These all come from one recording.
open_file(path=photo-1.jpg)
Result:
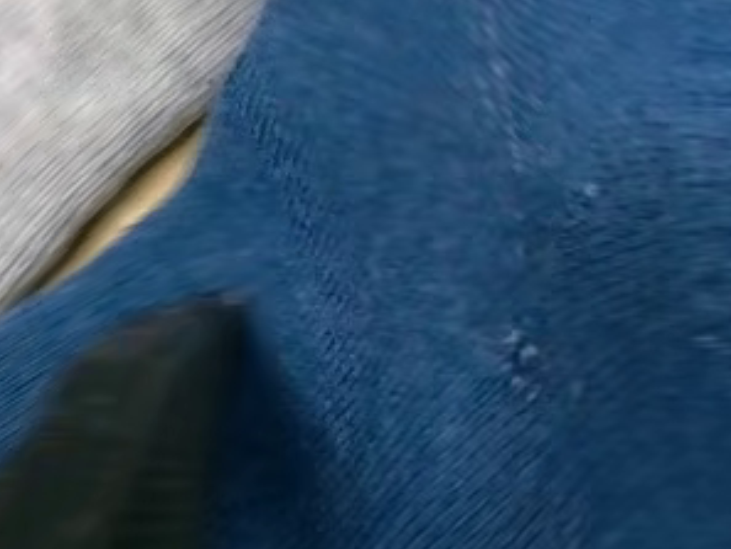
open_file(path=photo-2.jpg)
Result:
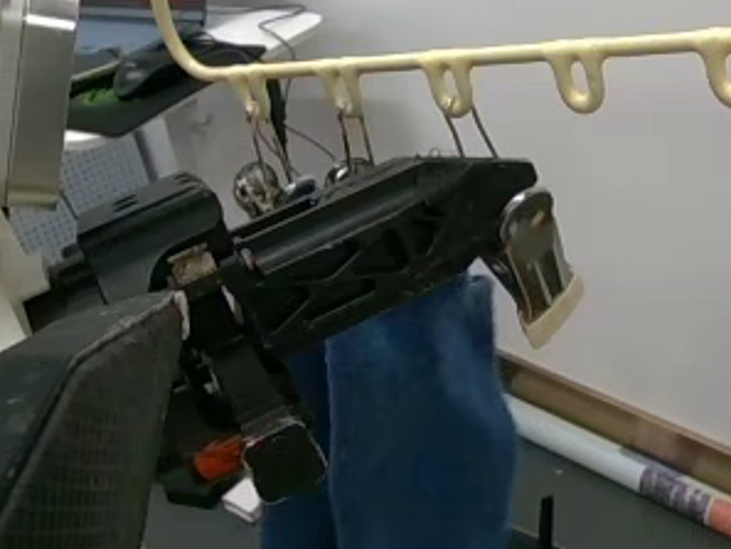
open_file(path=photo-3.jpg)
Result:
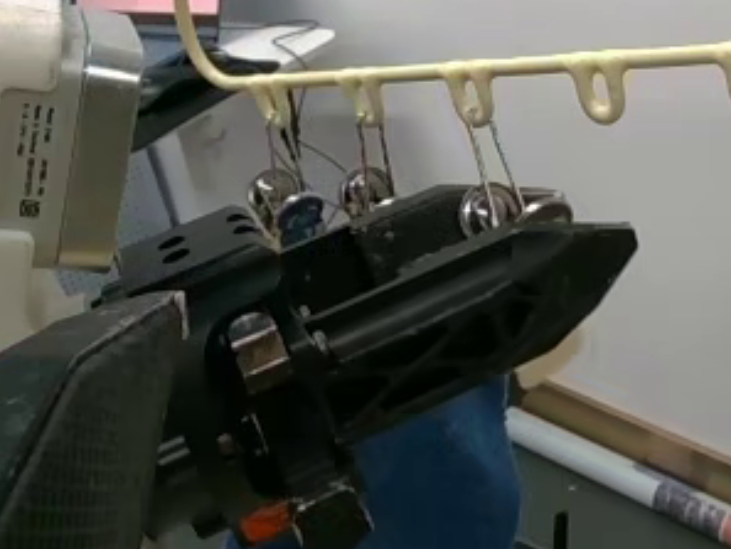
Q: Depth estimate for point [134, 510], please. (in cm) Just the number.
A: 9.2
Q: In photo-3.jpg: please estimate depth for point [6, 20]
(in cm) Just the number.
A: 16.1
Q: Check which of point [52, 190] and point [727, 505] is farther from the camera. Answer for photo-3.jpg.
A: point [727, 505]
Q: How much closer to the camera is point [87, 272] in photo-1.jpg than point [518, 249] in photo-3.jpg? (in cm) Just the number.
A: 8.9
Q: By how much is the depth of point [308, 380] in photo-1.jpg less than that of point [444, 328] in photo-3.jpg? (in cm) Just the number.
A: 9.3
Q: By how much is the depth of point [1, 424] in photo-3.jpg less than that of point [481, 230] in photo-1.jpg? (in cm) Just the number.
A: 3.1
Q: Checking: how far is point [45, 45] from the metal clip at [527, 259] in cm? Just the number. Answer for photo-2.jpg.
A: 10.7
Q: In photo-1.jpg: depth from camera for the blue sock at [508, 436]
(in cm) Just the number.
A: 9.9
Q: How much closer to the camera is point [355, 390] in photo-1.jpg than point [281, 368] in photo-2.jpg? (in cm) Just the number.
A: 9.8
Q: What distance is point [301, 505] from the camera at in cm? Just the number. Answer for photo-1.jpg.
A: 10.1
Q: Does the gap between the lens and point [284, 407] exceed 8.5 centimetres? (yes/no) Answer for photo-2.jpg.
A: yes
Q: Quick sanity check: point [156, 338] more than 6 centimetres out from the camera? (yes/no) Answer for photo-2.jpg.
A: yes
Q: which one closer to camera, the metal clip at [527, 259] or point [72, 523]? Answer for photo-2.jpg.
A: point [72, 523]
